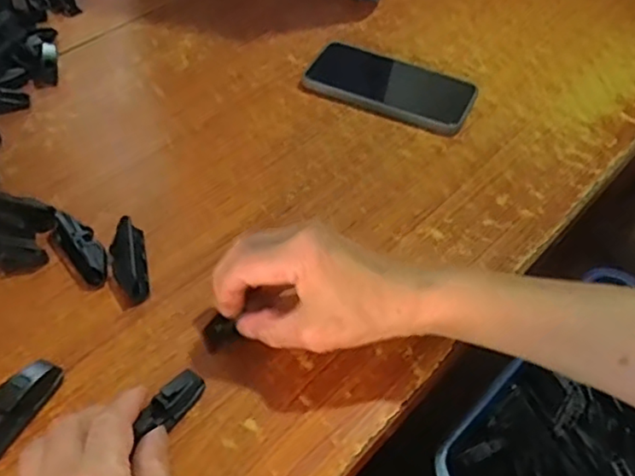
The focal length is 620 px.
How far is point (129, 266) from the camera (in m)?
0.46
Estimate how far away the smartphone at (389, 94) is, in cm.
61.4
